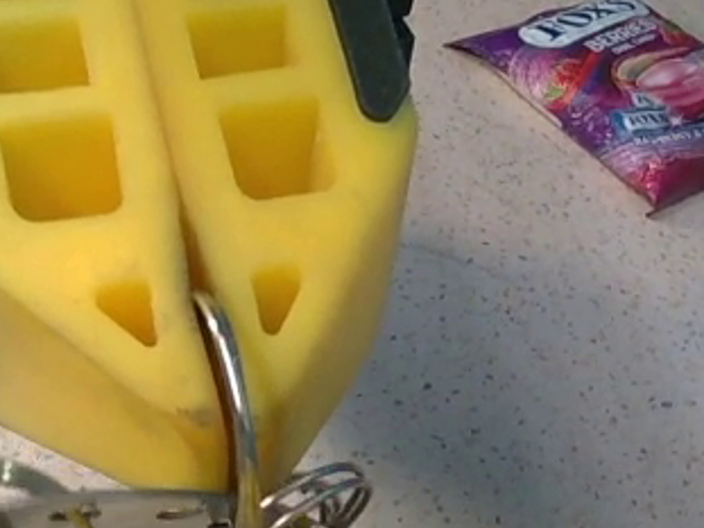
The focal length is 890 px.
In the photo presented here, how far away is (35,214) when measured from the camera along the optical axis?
0.08 metres

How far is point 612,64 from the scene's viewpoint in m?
0.51

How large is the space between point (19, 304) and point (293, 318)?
23 millimetres

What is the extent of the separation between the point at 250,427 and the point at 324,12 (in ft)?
0.14

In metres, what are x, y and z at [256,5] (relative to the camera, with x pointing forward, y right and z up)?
(0.090, -0.010, 0.026)

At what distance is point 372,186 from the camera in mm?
85

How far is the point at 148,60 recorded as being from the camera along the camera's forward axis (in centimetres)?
8.5

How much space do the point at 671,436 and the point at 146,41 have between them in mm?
341

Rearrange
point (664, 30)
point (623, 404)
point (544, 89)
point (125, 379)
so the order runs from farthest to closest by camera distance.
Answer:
1. point (664, 30)
2. point (544, 89)
3. point (623, 404)
4. point (125, 379)

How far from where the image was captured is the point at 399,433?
35.2 centimetres

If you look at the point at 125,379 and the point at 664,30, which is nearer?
the point at 125,379

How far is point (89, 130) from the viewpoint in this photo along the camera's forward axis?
0.08 m

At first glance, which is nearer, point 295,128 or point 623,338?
point 295,128

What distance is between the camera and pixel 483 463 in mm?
350

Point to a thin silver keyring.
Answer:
(234,386)

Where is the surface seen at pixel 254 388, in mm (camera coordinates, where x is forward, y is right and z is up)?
(74, -8, -11)

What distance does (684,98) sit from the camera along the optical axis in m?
0.50

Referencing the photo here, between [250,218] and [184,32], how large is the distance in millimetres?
20
